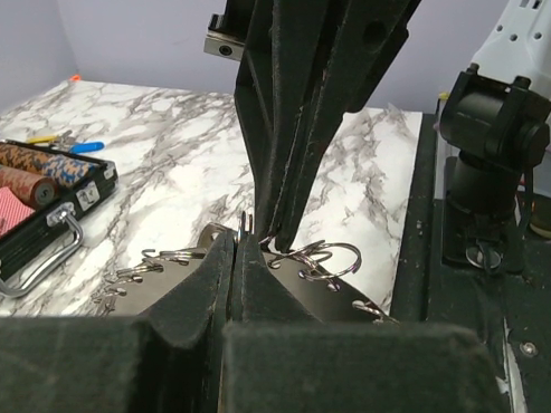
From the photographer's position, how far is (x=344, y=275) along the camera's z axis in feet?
1.366

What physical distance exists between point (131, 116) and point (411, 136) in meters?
0.451

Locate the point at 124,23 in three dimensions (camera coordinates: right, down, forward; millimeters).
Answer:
(-294, -356, 824)

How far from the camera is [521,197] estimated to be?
0.499m

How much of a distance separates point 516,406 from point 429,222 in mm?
212

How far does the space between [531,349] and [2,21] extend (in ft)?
2.953

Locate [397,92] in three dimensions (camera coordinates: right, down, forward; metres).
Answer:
(0.207, -0.195, 0.745)

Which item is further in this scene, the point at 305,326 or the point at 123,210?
the point at 123,210

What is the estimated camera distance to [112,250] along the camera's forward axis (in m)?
0.455

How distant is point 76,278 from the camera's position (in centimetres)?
42.4

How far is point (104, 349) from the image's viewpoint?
0.107ft

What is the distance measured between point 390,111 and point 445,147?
0.437 feet

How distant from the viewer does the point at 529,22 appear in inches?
14.50

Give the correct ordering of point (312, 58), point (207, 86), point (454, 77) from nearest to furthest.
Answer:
point (312, 58) → point (454, 77) → point (207, 86)

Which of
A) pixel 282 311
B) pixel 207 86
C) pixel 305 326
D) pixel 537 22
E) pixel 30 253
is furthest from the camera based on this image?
pixel 207 86

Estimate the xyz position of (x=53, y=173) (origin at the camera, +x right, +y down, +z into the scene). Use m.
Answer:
(-0.267, -0.039, 0.510)

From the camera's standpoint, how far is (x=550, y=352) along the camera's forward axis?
34.5cm

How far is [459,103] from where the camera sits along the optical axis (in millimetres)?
409

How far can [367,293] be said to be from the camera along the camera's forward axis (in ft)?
1.315

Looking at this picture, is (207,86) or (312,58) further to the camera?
(207,86)

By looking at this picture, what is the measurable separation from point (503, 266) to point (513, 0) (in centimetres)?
23.7

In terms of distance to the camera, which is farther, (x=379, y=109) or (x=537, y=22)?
(x=379, y=109)

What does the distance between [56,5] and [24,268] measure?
25.35 inches
